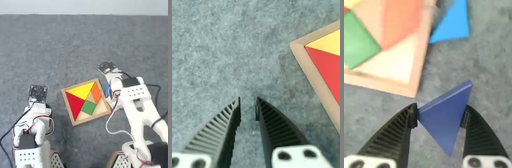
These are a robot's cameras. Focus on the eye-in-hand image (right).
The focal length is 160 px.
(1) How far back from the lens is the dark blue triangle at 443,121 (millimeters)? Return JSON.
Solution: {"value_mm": 124}
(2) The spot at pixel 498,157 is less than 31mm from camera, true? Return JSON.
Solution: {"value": false}
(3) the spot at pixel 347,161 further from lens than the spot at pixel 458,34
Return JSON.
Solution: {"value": false}
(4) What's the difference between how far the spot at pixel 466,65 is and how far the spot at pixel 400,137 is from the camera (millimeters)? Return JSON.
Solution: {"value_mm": 53}
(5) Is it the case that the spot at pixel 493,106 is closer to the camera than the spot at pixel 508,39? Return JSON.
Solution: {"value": false}
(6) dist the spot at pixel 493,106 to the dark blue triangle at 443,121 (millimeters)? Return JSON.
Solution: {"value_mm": 64}
